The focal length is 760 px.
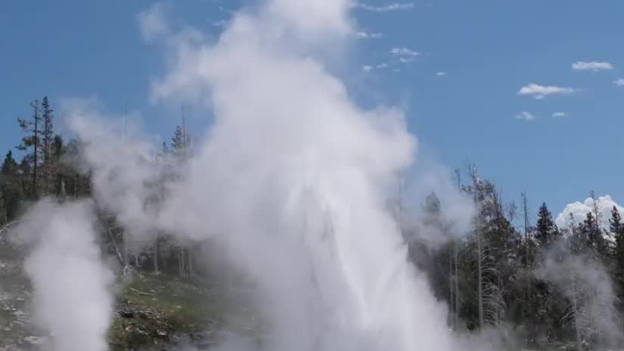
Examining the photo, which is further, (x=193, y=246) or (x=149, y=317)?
(x=193, y=246)

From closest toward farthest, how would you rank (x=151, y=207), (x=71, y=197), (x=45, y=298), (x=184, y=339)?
(x=45, y=298)
(x=184, y=339)
(x=151, y=207)
(x=71, y=197)

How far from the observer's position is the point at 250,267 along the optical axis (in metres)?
42.5

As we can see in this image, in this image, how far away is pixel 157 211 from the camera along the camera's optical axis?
184 ft

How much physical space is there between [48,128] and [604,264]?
55290 millimetres

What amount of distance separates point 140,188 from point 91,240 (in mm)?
19197

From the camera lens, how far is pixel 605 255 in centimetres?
6196

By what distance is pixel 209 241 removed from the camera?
5540 cm

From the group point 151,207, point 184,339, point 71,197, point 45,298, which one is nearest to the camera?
point 45,298

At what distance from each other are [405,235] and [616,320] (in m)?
16.6

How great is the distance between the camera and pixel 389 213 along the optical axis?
130ft

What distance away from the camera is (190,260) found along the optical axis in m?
58.7

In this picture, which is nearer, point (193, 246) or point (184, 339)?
point (184, 339)

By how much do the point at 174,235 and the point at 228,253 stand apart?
10573 millimetres

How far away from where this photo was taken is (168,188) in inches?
2093

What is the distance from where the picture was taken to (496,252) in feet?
202

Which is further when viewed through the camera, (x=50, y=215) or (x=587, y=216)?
(x=587, y=216)

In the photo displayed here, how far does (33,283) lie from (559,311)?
3901cm

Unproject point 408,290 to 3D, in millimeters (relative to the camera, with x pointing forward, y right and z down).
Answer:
(34036, 4328, 5185)

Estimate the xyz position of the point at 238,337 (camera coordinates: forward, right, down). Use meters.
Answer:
(40.15, -3.88, 8.60)

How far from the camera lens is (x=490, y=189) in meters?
61.3

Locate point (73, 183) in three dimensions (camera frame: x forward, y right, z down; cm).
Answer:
(7337, -2285, 79)

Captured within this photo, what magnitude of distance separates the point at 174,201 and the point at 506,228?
28.1 m
